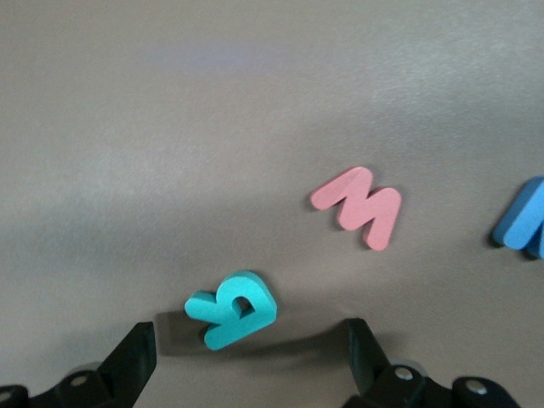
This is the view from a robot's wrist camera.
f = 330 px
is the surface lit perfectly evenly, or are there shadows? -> It's not perfectly even, there are soft shadows, with a darker one between the gripper fingers.
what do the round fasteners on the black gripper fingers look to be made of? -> They look like metal.
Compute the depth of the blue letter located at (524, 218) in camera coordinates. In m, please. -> 0.126 metres.
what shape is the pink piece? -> Like a letter M
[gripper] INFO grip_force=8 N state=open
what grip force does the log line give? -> The log gives a grip force of 8 N.
